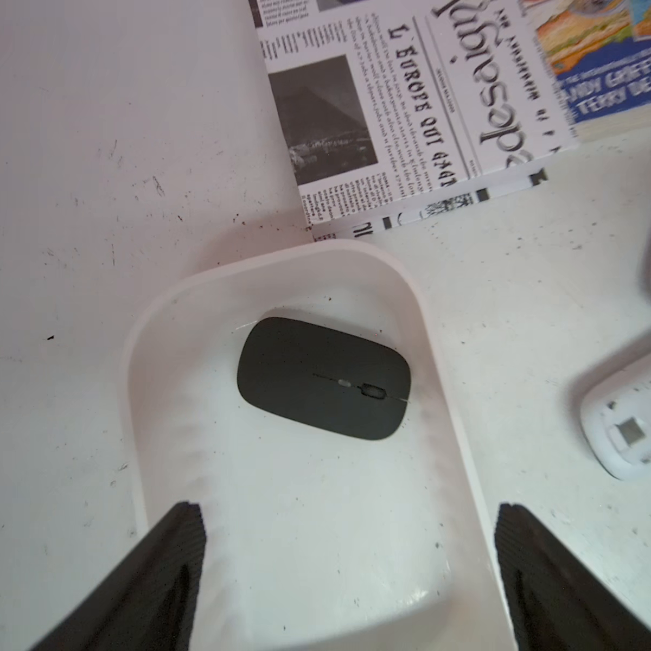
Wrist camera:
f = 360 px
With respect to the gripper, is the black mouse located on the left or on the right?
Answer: left
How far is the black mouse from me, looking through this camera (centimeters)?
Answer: The depth is 22.6 cm.
